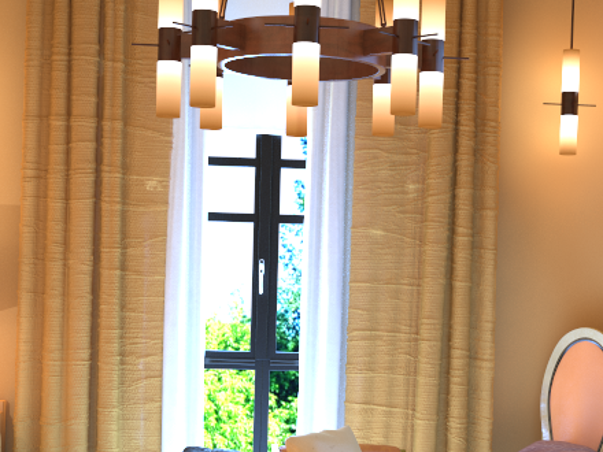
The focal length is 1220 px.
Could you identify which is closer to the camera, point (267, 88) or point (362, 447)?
point (362, 447)

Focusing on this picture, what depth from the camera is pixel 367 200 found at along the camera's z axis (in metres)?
6.22

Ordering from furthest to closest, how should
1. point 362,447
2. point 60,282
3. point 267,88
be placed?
point 267,88, point 60,282, point 362,447

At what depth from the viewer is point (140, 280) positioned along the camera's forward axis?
20.3ft

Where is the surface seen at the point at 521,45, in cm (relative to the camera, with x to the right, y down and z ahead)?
(116, -95, 643)

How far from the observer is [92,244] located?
614 centimetres

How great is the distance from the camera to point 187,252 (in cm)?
624

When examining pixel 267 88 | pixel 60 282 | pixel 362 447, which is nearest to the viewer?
pixel 362 447

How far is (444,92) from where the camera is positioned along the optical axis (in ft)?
20.3

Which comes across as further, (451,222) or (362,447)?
(451,222)

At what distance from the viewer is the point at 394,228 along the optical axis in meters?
6.23

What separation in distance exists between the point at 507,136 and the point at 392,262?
3.03 feet

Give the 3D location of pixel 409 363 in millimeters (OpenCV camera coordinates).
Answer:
(556, 711, 6224)

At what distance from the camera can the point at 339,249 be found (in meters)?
6.21

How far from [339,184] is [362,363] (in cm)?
93

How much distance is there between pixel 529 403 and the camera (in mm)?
6372

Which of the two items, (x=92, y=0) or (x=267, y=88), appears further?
(x=267, y=88)

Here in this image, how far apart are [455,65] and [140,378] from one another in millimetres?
2256

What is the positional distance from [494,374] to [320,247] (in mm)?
1111

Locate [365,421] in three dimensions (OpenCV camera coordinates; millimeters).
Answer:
(328, 1006, 6203)

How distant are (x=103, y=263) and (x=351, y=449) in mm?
1655

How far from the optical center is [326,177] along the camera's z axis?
20.5 feet

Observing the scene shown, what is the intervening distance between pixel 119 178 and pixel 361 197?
1.22m
